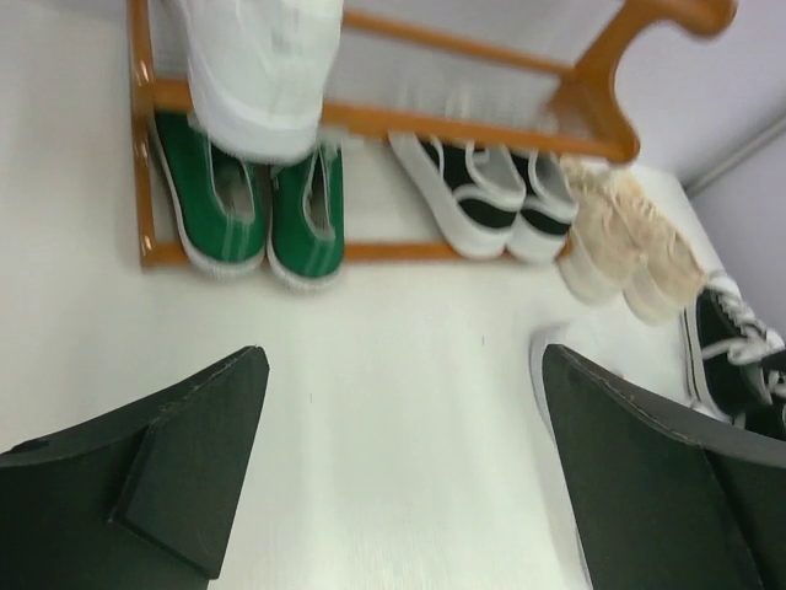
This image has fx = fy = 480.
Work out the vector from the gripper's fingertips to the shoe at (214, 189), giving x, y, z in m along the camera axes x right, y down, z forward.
(-0.145, -0.102, 0.224)
